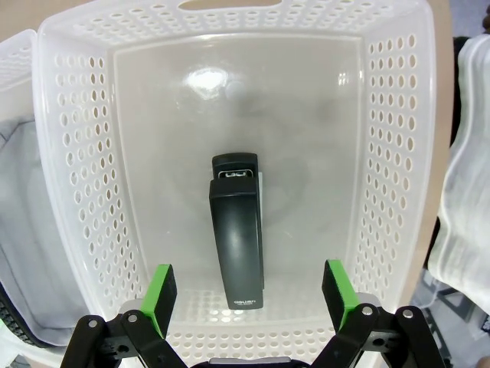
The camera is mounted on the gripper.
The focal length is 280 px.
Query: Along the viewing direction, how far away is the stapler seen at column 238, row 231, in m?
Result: 0.169 m
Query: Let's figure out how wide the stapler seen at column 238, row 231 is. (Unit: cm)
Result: 2.9 cm
